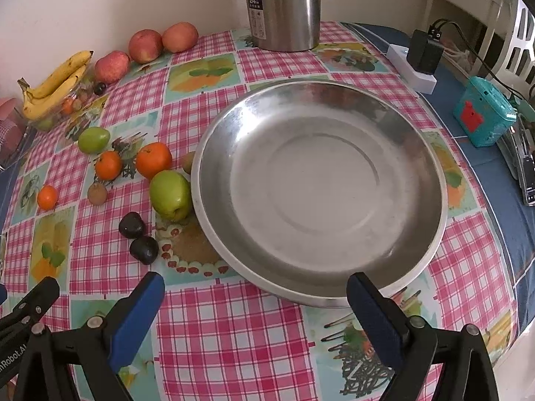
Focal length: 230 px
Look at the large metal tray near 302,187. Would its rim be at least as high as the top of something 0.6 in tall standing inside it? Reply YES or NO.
YES
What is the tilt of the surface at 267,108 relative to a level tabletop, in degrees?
55 degrees
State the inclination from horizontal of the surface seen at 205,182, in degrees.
58 degrees
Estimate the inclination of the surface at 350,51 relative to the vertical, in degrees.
90 degrees
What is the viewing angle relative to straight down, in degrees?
27 degrees
